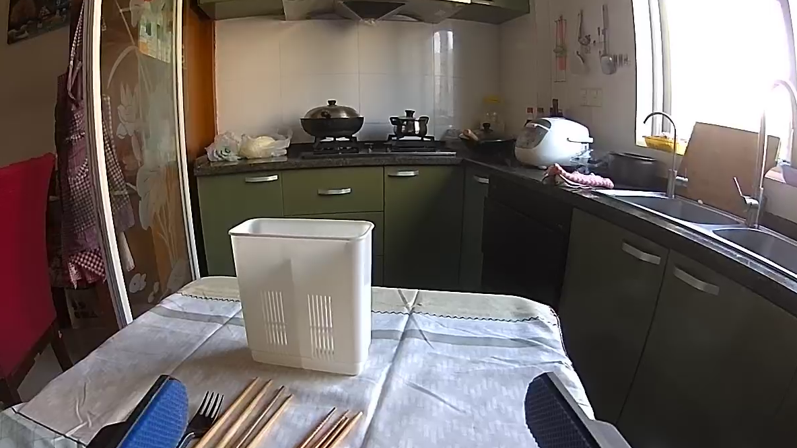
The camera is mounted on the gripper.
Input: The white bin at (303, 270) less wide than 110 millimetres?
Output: no
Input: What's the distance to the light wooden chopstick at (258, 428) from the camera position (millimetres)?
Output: 361 millimetres
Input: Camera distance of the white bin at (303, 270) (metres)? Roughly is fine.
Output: 0.41 metres
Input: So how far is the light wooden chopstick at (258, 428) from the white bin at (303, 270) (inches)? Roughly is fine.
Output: 6 inches
